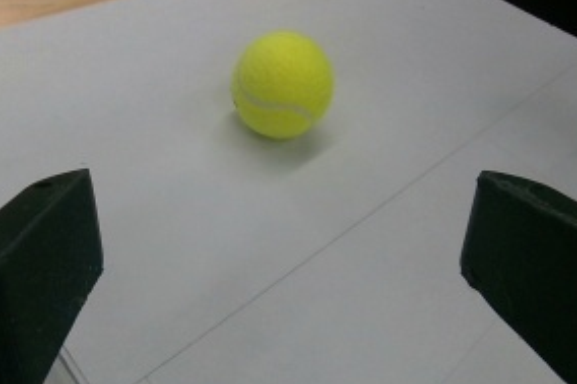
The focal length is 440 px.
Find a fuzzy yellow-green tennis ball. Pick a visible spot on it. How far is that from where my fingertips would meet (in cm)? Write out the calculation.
Where the fingertips would meet: pixel (273, 212), depth ≈ 10.8 cm
Fuzzy yellow-green tennis ball: pixel (281, 84), depth ≈ 26.1 cm
Ahead = object depth - fingertip depth = 26.1 - 10.8 = 15.3 cm
Right of the fingertips ≈ 1.1 cm
Down from the fingertips ≈ -8.3 cm
Distance = sqrt(ahead^2 + right^2 + down^2) = sqrt(15.3^2 + 1.1^2 + (-8.3)^2) = 17.4 cm
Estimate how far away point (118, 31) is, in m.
0.36
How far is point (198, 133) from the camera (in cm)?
30.2
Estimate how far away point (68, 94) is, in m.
0.31
